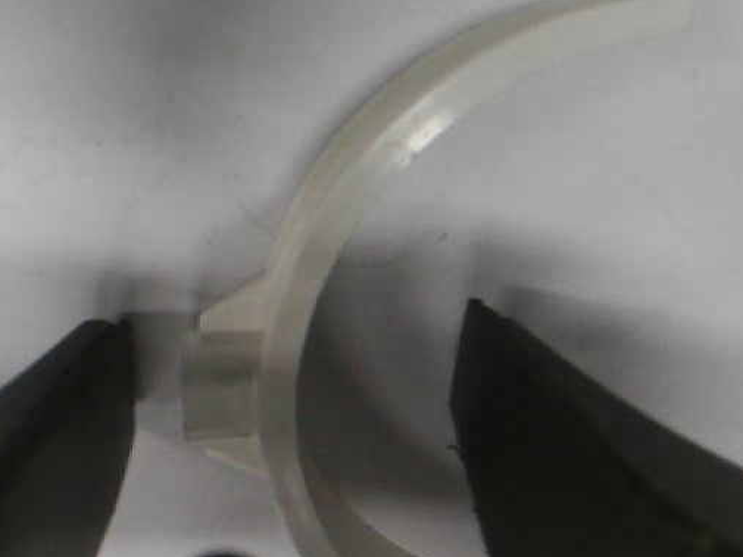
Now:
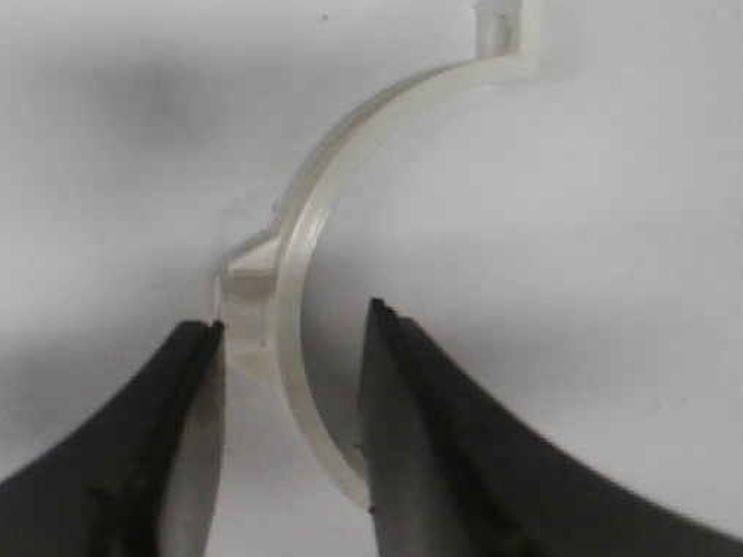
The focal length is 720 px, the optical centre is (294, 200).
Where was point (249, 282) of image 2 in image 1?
moved
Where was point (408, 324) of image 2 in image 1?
on the gripper
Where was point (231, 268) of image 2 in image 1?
moved
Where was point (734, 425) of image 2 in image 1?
out of view
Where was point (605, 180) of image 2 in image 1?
out of view
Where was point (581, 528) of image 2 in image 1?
on the gripper
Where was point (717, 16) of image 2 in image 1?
out of view
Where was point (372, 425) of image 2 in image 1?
on the gripper
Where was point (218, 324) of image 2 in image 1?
on the gripper
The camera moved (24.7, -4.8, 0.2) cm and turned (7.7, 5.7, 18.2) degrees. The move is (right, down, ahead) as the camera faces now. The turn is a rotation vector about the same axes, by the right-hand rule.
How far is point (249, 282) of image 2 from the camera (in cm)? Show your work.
Match in image 1: it moved, so can't triangulate
Depth by eye: about 16.4 cm
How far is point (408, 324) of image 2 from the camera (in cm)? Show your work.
Match in image 1: it moves with the camera, so can't triangulate
Depth by eye: about 12.0 cm
